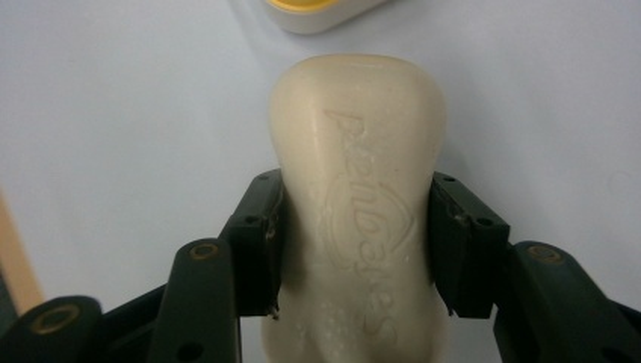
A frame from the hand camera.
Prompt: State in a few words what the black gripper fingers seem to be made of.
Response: Black plastic, with metal fasteners

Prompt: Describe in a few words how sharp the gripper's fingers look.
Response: Fairly sharp, slightly soft

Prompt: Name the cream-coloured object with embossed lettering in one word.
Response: Soap

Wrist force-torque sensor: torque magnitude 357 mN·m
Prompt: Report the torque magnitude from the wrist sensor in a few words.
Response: 357 mN·m

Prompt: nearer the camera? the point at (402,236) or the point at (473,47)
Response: point at (402,236)

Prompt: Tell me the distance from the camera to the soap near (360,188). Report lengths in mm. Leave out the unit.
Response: 70

